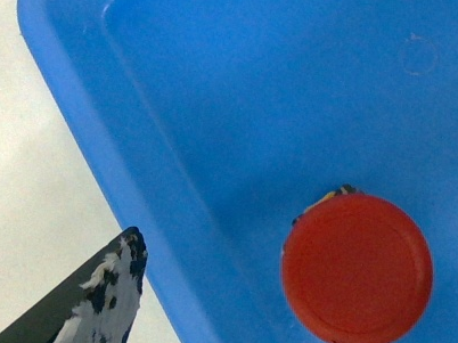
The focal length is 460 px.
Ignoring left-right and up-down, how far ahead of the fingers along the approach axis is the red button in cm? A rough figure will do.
1 cm
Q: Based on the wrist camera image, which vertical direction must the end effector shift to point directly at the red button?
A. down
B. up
A
